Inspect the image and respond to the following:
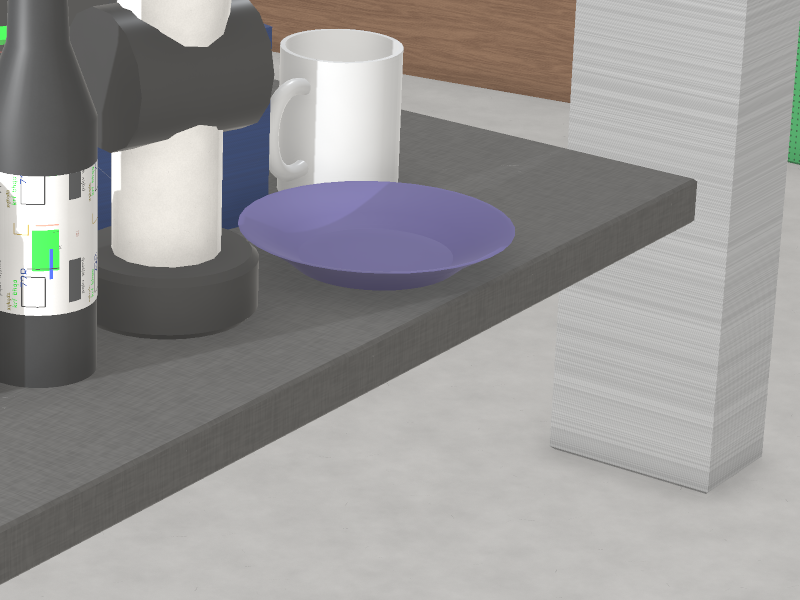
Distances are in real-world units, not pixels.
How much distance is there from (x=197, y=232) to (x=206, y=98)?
78 millimetres

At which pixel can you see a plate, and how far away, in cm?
[376,232], 181.5 cm

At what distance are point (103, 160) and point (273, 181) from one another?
0.188 m

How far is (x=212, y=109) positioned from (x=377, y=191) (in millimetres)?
230

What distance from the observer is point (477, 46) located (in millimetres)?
4604

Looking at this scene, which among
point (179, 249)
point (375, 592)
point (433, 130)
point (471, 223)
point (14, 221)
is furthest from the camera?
point (375, 592)

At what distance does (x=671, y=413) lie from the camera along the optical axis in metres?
3.252

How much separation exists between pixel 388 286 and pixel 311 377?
12.8 cm

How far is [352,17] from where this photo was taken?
4.681m

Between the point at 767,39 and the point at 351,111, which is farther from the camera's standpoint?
the point at 767,39

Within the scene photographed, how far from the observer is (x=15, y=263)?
1560 millimetres

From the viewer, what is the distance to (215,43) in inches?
63.88

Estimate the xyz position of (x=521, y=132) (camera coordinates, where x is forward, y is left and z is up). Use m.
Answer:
(4.422, -0.175, 0.241)

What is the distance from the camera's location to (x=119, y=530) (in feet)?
10.240

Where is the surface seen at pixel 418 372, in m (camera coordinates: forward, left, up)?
(3.550, -0.021, -0.084)

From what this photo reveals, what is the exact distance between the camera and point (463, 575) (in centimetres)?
305.4

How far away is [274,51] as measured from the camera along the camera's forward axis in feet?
15.614

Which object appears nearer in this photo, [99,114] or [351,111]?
[99,114]
